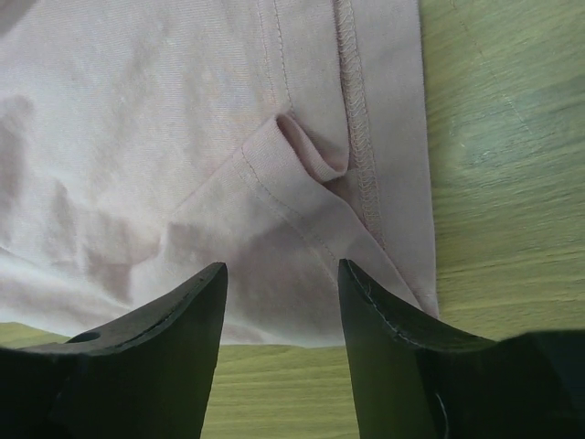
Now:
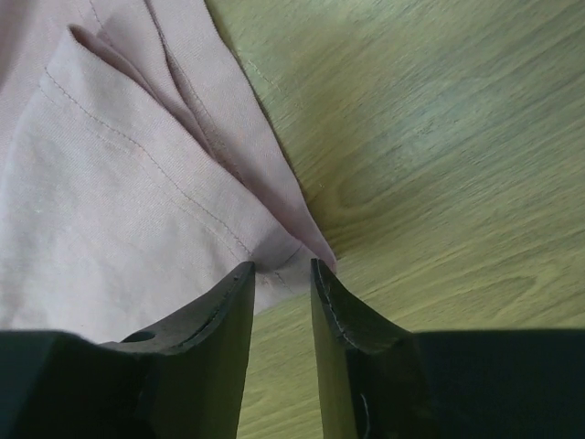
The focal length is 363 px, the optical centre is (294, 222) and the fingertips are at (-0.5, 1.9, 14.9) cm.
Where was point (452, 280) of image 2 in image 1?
[556, 283]
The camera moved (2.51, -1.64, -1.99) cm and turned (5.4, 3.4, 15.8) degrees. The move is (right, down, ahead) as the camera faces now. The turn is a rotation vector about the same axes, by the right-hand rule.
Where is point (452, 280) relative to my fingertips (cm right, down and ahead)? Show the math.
Match in image 1: (556, 283)
Lens distortion: small
Corrected for the turn = (556, 283) rotated by (-5.4, -3.4, -15.8) degrees = (538, 246)
Disparity in x = 538 - 452 = 86 px
Pixels from centre = 538 - 294 = 244 px
Depth = (focal length * move right - pixels from centre * move ahead) / disparity = (363 * 2.51 - 244 * (-1.99)) / 86 = (911.13 - (-485.56)) / 86 = 1396.69 / 86 = 16.2 cm
Right of the camera = (x - centre x) * depth / focal length = (452 - 294) * 16.2 / 363 = 7.1 cm
Down from the camera = (y - centre y) * depth / focal length = (280 - 222) * 16.2 / 363 = 2.6 cm
Offset = (right, down, depth) - fingertips = (7.1, 2.6, 16.2) - (-0.5, 1.9, 14.9) = (7.6, 0.7, 1.3) cm
Between the fingers? no
